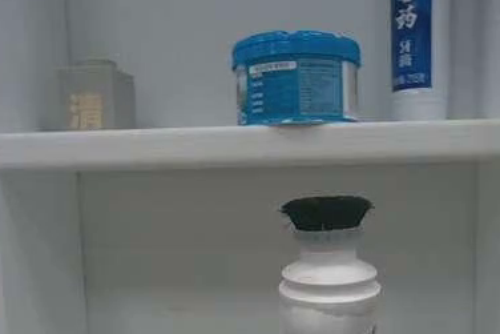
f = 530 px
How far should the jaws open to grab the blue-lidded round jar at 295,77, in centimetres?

5.8 cm

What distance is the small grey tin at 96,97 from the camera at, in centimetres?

28.8 cm

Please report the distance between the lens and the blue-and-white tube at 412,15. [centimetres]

30.3 cm

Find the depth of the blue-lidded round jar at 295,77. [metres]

0.246 m

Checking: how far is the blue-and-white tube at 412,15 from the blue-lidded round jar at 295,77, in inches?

4.1 in

